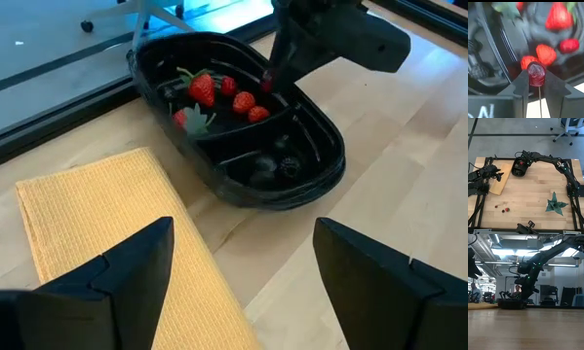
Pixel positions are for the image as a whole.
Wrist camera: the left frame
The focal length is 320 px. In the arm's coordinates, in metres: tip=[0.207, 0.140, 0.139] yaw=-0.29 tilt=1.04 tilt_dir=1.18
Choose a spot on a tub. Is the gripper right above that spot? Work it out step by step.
Tub: at (290, 189)
Where the gripper would land: (198, 325)
Error right in the image ~ 0.067 m
Error up in the image ~ 0.097 m
Image right, in the arm's axes = (cos(yaw), sin(yaw)) = (cos(-0.29), sin(-0.29)) = (0.958, -0.286)
Image up, in the arm's axes = (-sin(yaw), cos(yaw)) = (0.286, 0.958)
Move = error right * image right + error up * image up = 0.067 * (0.958, -0.286) + 0.097 * (0.286, 0.958) = (0.092, 0.074) m
Goal = tip + move = (0.207, 0.140) + (0.092, 0.074) = (0.299, 0.214) m
Length of the move = sqrt(0.092**2 + 0.074**2) = 0.118 m
Lined up (within 0.02 m)? 0.118 >= 0.02, so no
